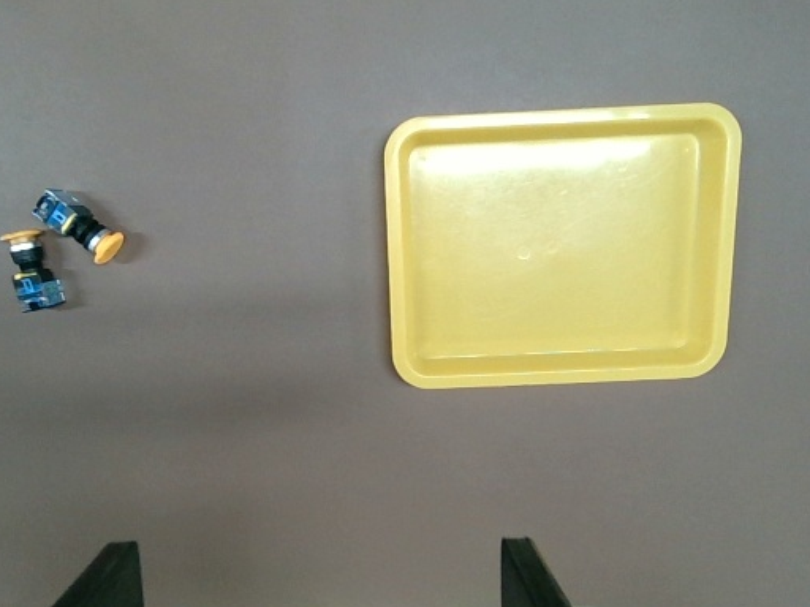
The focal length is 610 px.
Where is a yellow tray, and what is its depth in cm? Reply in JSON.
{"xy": [560, 242], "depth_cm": 61.2}
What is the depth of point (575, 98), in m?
0.58
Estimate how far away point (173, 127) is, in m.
0.60
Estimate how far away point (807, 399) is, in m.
0.64
